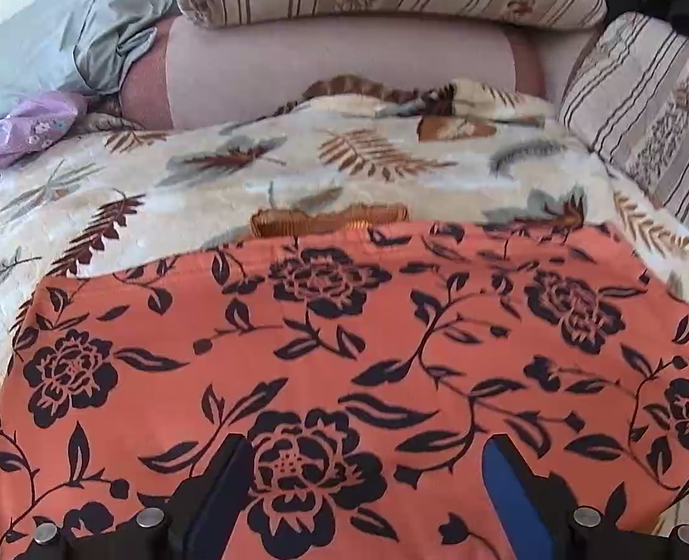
(1) What is the depth value of the pink pillow located at (329, 70)?
Solution: The picture puts the pink pillow located at (329, 70) at a depth of 57.8 cm.
(2) Estimate how far the surface at (79, 162) lies from the pink pillow located at (329, 70) in the physical scene.
Solution: A straight line from the pink pillow located at (329, 70) to the surface at (79, 162) would be 41.9 cm long.
(3) Can you tell me whether the surface at (378, 56) or the surface at (162, 343) is closer to the camera?
Solution: Of the surface at (378, 56) and the surface at (162, 343), the lower depth value goes to the surface at (162, 343).
(4) Which is nearer in depth, the surface at (79, 162) or the surface at (305, 305)?
Solution: The nearer to the camera, of the surface at (79, 162) and the surface at (305, 305), is the surface at (305, 305).
